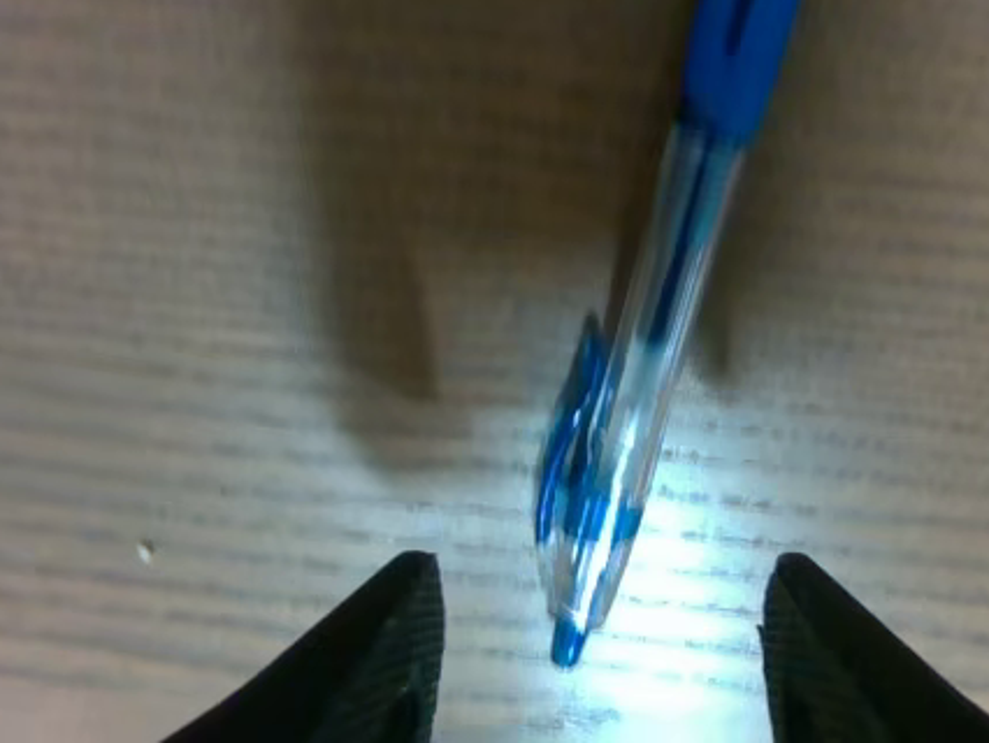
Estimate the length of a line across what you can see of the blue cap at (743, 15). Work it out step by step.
Physical span: about 1.2 cm
Edge pixels: (699, 2), (790, 29)
Apparent span = sqrt((790 - 699)^2 + (29 - 2)^2) = 95 px
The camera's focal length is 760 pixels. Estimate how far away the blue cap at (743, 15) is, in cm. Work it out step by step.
Distance = focal length * physical span / apparent span = 760 * 1.2 / 95 = 9.6 cm
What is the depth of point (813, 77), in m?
0.103
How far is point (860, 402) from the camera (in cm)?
11.9
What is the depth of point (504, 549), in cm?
12.4
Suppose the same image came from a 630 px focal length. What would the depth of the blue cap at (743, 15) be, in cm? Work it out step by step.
Distance = focal length * physical span / apparent span = 630 * 1.2 / 95 = 8.0 cm
